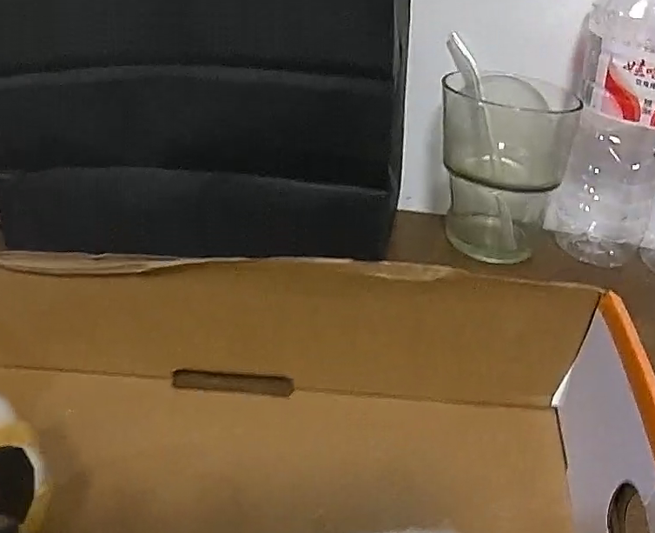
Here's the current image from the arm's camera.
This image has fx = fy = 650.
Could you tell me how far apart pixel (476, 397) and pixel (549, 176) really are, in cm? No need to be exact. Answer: approx. 16 centimetres
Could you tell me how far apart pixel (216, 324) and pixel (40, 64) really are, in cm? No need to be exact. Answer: approx. 20 centimetres
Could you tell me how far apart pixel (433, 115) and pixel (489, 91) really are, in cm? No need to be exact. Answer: approx. 4 centimetres
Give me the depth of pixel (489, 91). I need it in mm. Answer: approx. 411 millimetres
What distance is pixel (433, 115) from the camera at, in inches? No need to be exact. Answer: approx. 17 inches
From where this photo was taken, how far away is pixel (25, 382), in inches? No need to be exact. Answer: approx. 12 inches
